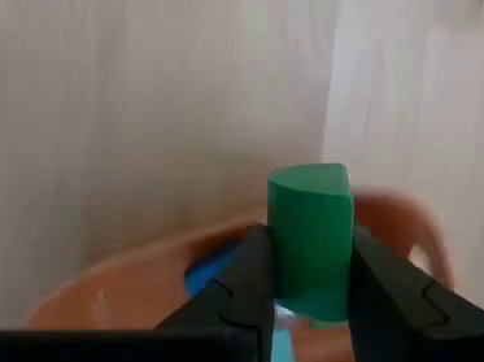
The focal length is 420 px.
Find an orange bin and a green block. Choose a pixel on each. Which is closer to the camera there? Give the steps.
Orange bin: pixel (127, 292), depth ≈ 19.2 cm
Green block: pixel (309, 188), depth ≈ 8.9 cm
Depths: 8.9 < 19.2
Answer: green block
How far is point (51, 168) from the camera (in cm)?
18.1
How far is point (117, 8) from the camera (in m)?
0.178
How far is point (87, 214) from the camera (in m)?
0.186
